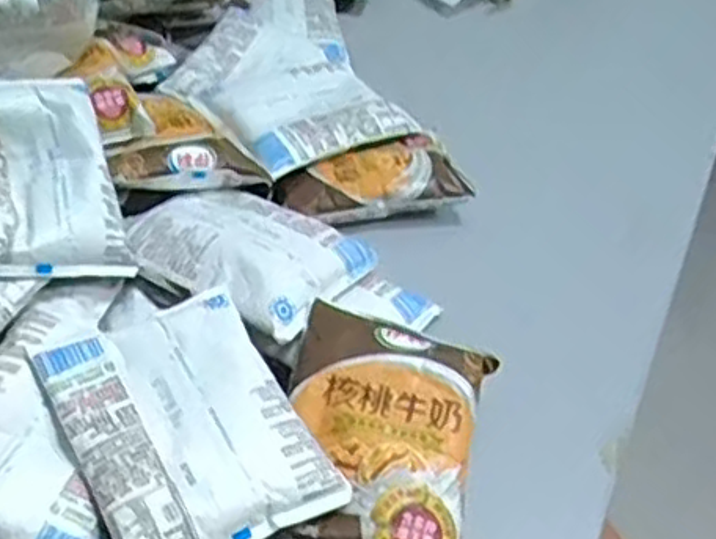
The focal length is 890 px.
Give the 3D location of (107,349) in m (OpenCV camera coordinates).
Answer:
(-0.115, 0.037, 0.409)

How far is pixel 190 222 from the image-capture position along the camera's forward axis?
0.480 meters

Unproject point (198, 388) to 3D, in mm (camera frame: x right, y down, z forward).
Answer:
(-71, 53, 395)

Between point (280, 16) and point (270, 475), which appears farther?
point (280, 16)

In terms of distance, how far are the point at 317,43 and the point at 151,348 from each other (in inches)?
13.93

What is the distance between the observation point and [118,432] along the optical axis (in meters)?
0.379

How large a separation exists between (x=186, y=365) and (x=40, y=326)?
8.2 centimetres

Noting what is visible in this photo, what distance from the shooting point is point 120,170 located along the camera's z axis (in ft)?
1.566

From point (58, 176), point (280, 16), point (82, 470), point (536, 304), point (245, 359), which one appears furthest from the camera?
point (536, 304)

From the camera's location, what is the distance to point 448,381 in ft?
1.390

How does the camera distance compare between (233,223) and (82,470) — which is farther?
(233,223)

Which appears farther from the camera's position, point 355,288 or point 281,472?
point 355,288

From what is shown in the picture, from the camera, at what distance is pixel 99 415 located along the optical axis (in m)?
0.385

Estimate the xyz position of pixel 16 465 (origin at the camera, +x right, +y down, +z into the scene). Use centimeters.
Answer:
(-14.3, 8.2, 37.2)

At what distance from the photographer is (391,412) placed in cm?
41.4

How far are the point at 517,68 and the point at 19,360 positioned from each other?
0.545 m

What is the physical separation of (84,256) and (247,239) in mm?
84

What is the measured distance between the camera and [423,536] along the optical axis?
382 mm

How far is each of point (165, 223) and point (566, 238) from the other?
46.5 cm

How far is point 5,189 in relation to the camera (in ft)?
1.472

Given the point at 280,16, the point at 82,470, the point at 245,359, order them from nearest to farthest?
the point at 82,470 < the point at 245,359 < the point at 280,16

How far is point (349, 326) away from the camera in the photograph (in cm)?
45.0

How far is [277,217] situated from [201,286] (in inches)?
2.62
